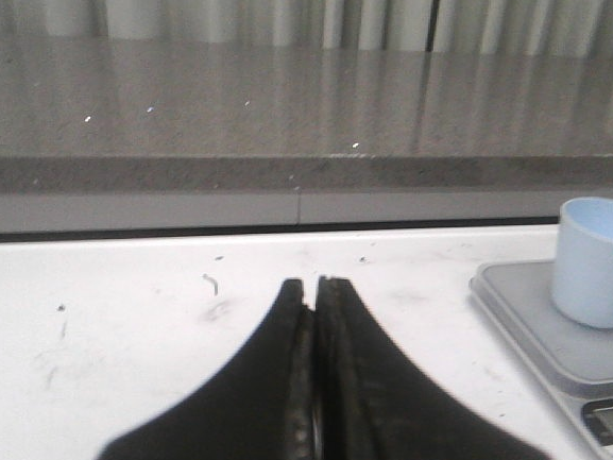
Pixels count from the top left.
Between pixel [81, 382] and pixel [243, 273], the lens is nearest to pixel [81, 382].
Pixel [107, 250] is farther from the camera than pixel [26, 450] by 20.4 centimetres.
The camera is separated from pixel [221, 214] by 56.3 centimetres.
Seen from the camera, pixel [226, 250] lies at a depth of 54.7 centimetres.
The actual distance between pixel [221, 214] and pixel [107, 250] is close to 11.8 centimetres.
Along the camera's viewing axis, pixel [367, 393] is 7.3 centimetres out.
Taking depth into account, pixel [26, 450] and pixel [367, 393] are 33.0 centimetres apart.
